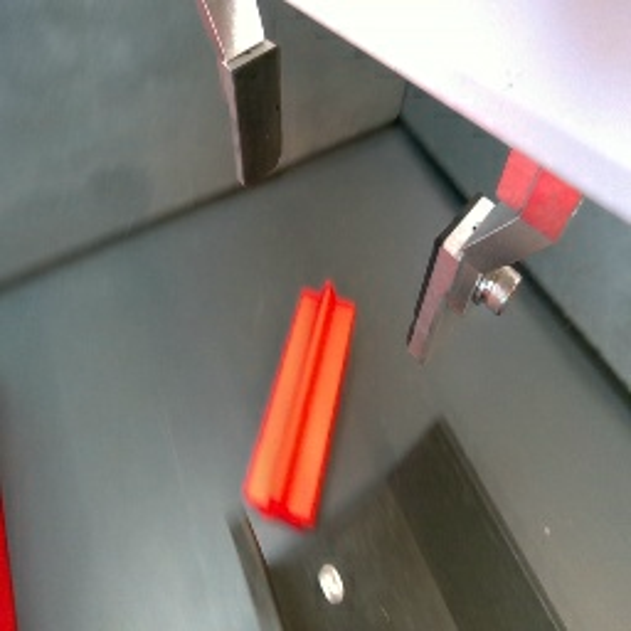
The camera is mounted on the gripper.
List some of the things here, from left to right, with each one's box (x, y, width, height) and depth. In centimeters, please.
black metal bracket: [232, 421, 332, 210], 18.8 cm
red plastic part: [244, 283, 111, 244], 18.5 cm
red plastic part: [498, 150, 84, 92], 8.6 cm

